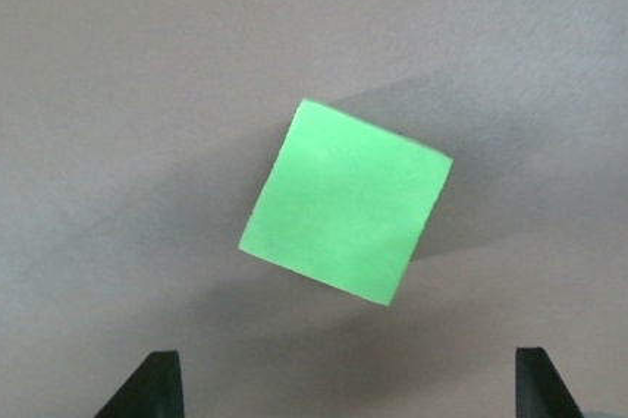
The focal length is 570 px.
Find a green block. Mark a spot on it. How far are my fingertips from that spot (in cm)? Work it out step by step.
Where the fingertips would meet: at (350, 357), depth ~ 16.4 cm
Green block: at (349, 192), depth ~ 20.3 cm
Forward = object depth - fingertip depth = 20.3 - 16.4 = 3.9 cm
Right of the fingertips ~ -0.3 cm
Down from the fingertips ~ -4.5 cm
Total distance = sqrt(forward**2 + right**2 + down**2) = sqrt(3.9**2 + (-0.3)**2 + (-4.5)**2) = 6.0 cm
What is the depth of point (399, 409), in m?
0.27
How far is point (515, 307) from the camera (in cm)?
26.2
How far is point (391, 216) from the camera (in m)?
0.20
